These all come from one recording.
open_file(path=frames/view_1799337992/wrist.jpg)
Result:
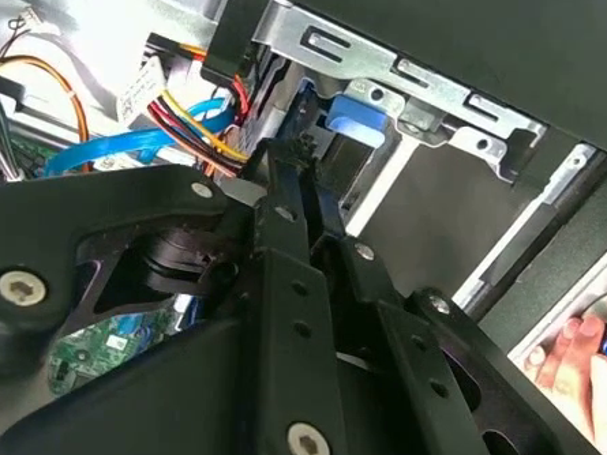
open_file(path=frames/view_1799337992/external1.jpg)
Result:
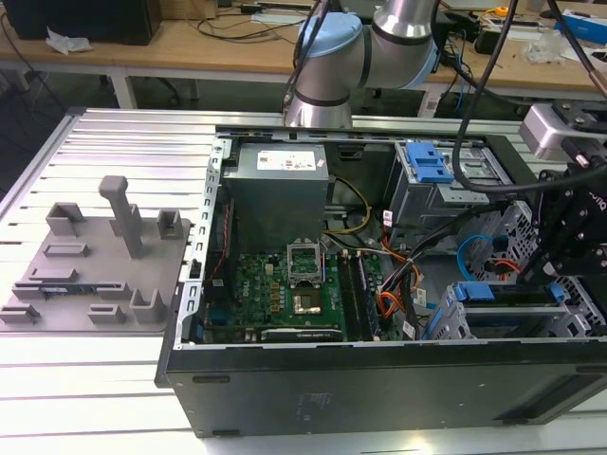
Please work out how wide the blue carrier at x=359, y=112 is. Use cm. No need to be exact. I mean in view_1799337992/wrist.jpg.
1 cm.

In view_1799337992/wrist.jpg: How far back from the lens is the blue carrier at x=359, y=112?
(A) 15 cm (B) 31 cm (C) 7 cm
(A) 15 cm

